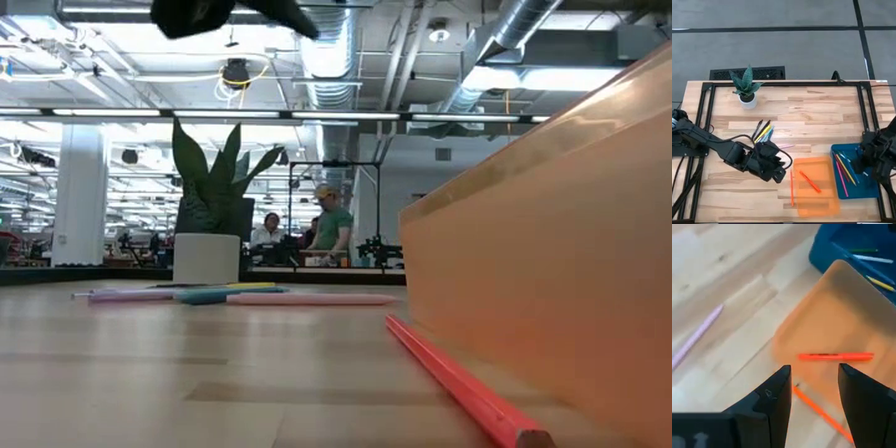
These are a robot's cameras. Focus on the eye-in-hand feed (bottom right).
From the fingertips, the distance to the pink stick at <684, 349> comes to 21.3 cm.
